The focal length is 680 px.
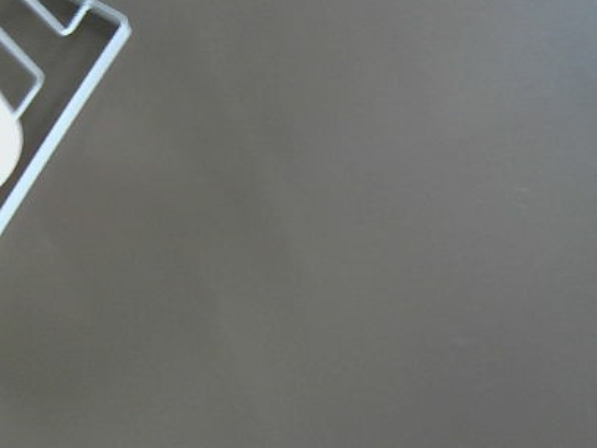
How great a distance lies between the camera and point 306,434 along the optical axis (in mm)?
351

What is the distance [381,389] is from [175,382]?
10.5 cm

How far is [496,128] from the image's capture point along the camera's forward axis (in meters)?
0.386

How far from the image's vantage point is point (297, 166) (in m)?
0.370

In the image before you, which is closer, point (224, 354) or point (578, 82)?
point (224, 354)

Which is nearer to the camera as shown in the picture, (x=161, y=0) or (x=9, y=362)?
(x=9, y=362)

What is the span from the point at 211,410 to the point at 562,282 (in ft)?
0.660

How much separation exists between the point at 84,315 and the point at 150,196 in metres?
0.067

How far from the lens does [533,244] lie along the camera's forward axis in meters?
0.378

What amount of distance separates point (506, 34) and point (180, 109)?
0.195 m

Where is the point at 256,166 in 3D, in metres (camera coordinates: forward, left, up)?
(0.367, 0.022, 0.031)

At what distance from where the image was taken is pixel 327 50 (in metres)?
0.381

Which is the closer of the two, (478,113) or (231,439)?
(231,439)

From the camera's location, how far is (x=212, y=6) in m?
0.378

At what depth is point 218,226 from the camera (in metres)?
0.361

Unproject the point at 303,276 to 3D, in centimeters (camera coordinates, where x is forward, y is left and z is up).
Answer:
(36.2, -0.3, -2.8)

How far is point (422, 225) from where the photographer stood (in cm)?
37.3

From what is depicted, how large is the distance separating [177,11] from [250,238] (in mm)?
133

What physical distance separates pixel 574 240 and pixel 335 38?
17.7 centimetres

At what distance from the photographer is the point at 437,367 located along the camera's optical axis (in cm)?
36.3

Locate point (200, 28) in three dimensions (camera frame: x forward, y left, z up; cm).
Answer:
(37.5, 5.4, 10.8)
